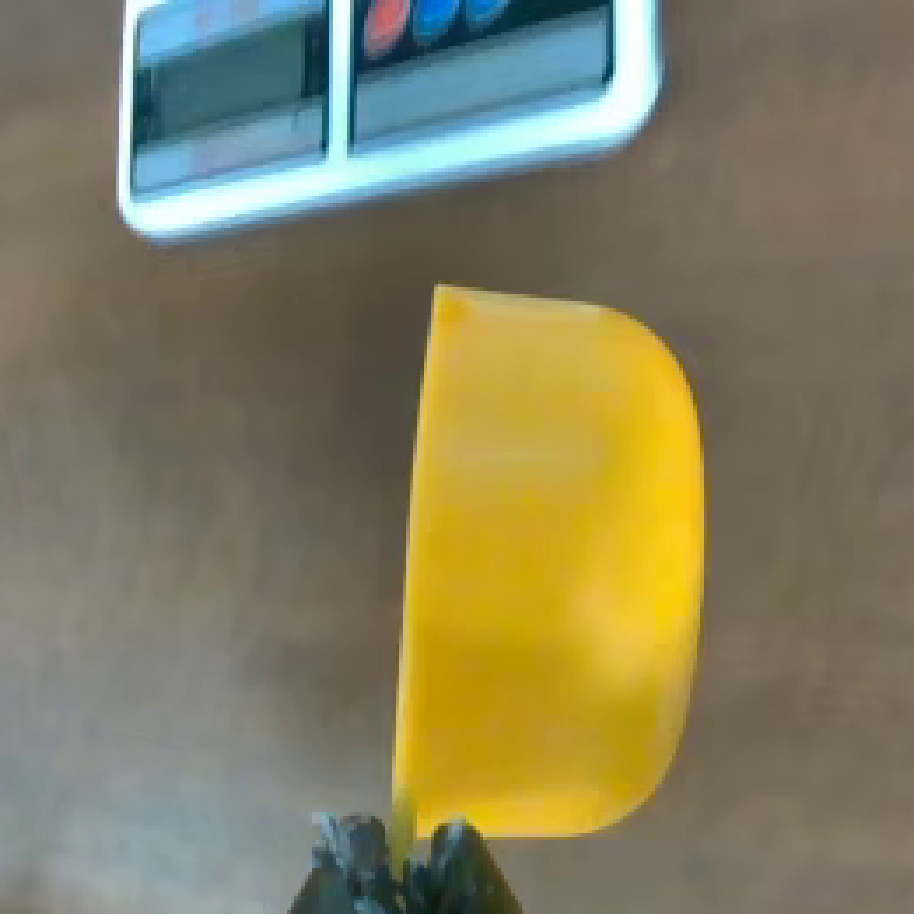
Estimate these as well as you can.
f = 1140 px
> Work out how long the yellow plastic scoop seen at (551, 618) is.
5.1 centimetres.
